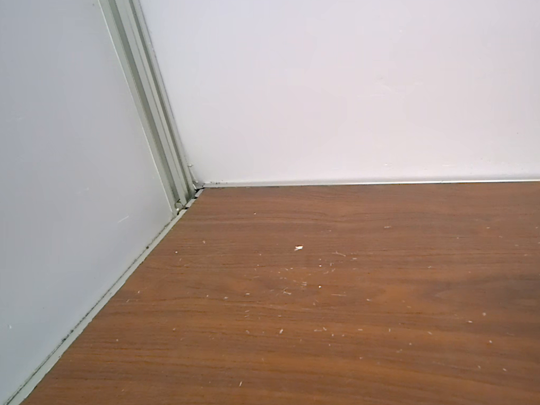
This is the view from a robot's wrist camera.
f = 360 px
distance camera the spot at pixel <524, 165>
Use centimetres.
41.1 centimetres

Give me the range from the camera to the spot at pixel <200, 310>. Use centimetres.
31.4 centimetres

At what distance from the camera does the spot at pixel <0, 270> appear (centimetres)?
33.0 centimetres

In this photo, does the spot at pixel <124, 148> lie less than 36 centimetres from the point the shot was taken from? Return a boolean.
False

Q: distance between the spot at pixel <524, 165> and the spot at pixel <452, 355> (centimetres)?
30.6 centimetres

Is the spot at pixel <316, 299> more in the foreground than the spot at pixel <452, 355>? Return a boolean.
False

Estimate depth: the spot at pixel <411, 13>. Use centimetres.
39.1 centimetres

